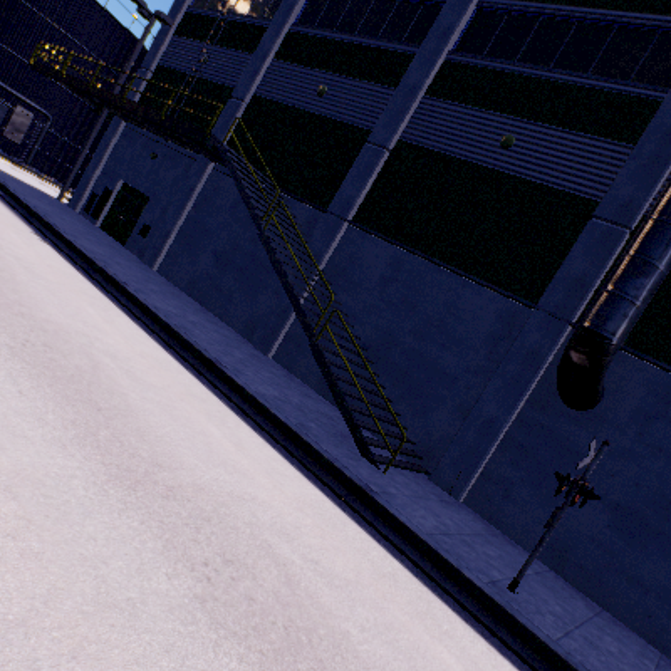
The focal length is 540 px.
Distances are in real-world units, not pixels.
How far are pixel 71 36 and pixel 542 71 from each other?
3831cm

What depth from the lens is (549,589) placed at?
9146 mm

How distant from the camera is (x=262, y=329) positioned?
18008 millimetres

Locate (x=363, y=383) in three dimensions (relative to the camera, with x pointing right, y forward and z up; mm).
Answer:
(846, 15217, -1428)

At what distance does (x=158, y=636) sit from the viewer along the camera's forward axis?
12.4 ft

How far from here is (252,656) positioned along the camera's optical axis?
13.2ft

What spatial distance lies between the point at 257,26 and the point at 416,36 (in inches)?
330

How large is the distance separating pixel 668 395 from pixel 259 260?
13.6 m

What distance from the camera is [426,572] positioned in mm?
7453

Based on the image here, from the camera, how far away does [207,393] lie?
421 inches

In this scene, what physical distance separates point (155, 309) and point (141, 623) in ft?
37.6

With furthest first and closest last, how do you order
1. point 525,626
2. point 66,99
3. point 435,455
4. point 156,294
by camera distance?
point 66,99 → point 156,294 → point 435,455 → point 525,626

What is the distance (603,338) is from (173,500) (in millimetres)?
8541

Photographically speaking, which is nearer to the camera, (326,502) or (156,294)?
(326,502)

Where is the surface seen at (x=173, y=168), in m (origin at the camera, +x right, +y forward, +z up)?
(-6.59, 24.48, 6.78)

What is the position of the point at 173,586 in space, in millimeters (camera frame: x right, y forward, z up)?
(-1334, 4421, -2107)

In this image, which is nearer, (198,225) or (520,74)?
(520,74)

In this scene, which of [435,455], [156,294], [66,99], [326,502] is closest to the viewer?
[326,502]

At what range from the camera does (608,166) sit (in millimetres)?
12966

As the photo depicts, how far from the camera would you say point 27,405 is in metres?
6.32

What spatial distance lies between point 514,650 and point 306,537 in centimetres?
314

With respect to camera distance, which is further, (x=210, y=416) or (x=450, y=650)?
(x=210, y=416)

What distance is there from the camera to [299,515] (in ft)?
23.6
